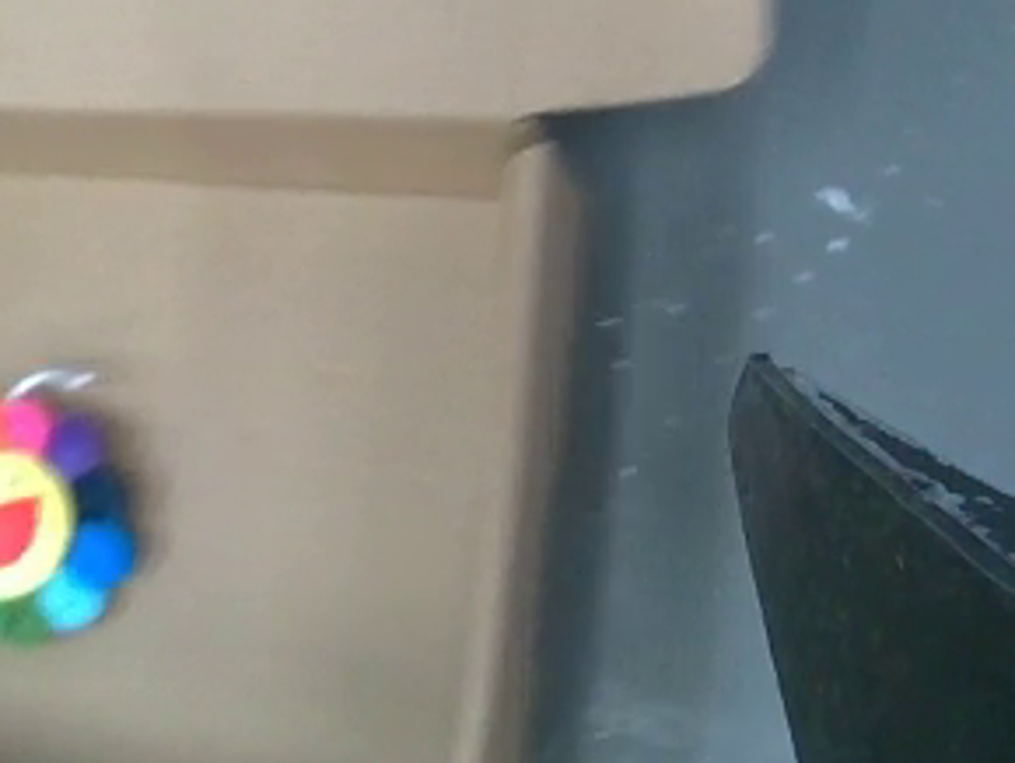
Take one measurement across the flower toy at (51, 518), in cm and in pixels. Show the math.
Real span ~ 6.4 cm
Edges: (27, 643), (73, 413)
Span in the image = sqrt((73 - 27)**2 + (643 - 413)**2) = 235 px
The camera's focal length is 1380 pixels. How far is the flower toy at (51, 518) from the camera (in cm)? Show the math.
Distance from the camera = focal length * real span / span in the image = 1380 * 6.4 / 235 = 37.6 cm
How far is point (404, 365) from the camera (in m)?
0.376
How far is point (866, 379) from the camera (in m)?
0.336
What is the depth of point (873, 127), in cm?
34.9
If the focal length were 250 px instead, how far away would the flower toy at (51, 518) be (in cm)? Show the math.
Distance from the camera = focal length * real span / span in the image = 250 * 6.4 / 235 = 6.8 cm
